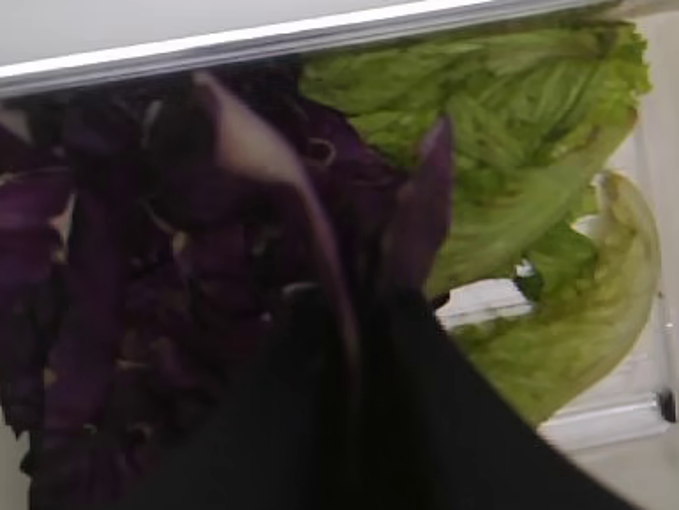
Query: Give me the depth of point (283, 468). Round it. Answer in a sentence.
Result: Looking through the camera, point (283, 468) is about 3 in away.
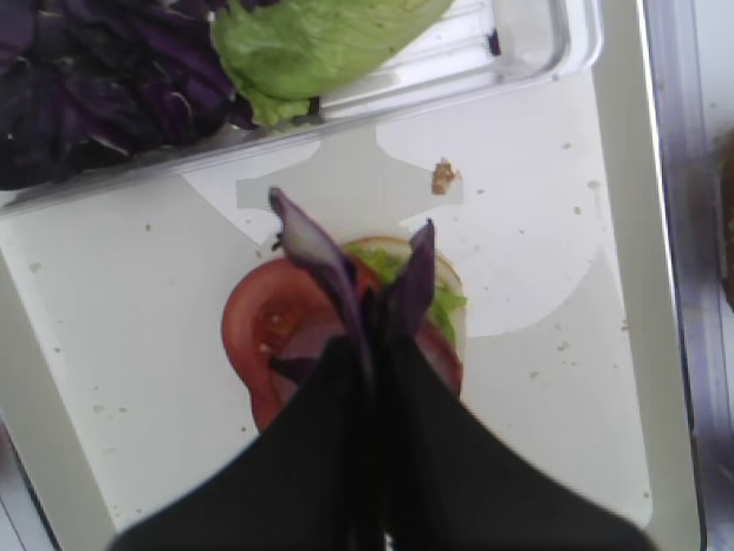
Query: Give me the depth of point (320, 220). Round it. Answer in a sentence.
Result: Looking through the camera, point (320, 220) is about 9 in away.
